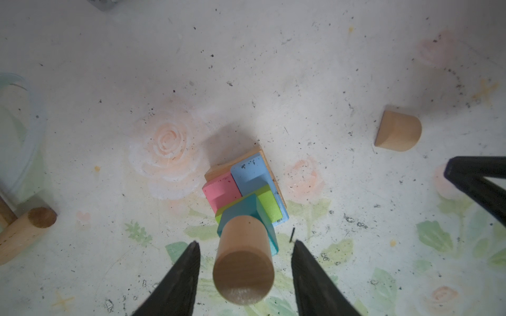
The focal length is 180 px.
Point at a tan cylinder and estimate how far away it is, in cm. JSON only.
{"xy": [243, 271], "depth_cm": 8.2}
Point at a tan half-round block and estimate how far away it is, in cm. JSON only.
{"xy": [399, 133], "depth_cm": 17.0}
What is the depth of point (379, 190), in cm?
19.7
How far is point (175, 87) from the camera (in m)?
0.183
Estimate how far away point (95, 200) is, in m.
0.204
